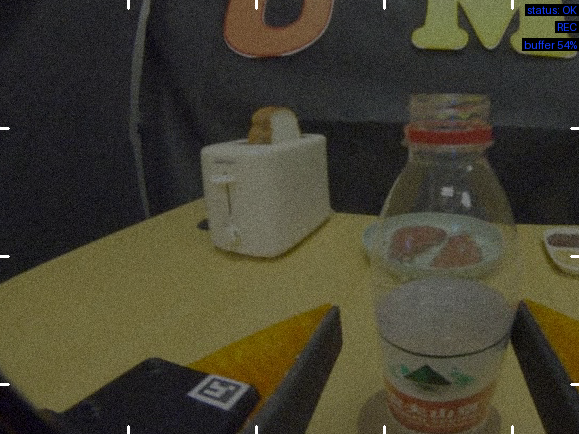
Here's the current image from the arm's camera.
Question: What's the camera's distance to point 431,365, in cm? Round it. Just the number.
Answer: 11

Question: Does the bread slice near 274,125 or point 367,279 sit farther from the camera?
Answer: bread slice near 274,125

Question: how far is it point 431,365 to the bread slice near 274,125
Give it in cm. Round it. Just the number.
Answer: 47

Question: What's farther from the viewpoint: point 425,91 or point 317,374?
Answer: point 425,91

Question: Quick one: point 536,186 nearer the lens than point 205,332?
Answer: no

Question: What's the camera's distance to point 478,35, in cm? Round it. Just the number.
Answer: 50

